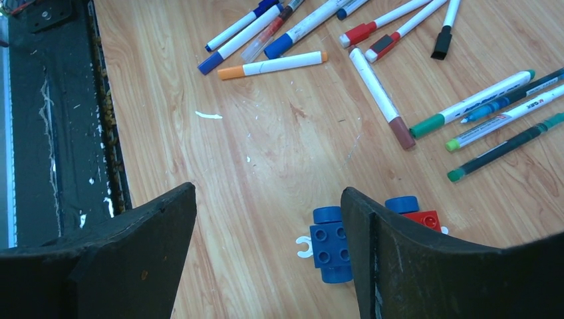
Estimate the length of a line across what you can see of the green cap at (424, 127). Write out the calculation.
Actual size ≈ 3.3 cm
Edges: (411, 134), (444, 117)
Size in pixels = √((444 − 411)² + (134 − 117)²) = 37 px
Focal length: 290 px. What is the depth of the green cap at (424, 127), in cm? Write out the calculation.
Distance from the camera = focal length × actual size ÷ size in pixels = 290 × 3.3 ÷ 37 = 25.9 cm
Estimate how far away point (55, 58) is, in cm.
38.1
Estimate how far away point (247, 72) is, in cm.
31.7
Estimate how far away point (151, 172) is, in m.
0.31
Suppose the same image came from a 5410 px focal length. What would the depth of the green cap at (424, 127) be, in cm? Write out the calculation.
Distance from the camera = focal length × actual size ÷ size in pixels = 5410 × 3.3 ÷ 37 = 482.5 cm
